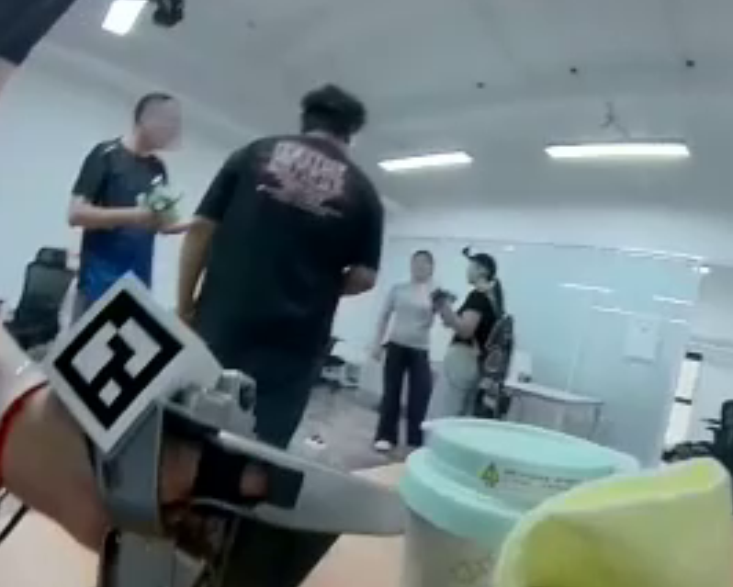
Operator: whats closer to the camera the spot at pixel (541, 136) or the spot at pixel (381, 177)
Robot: The spot at pixel (541, 136)
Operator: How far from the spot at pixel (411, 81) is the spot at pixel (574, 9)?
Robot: About 2.09 meters
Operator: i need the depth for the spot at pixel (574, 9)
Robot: About 2.91 meters
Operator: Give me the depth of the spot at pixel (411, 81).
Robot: About 4.71 meters
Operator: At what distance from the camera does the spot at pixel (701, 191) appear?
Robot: About 3.45 meters
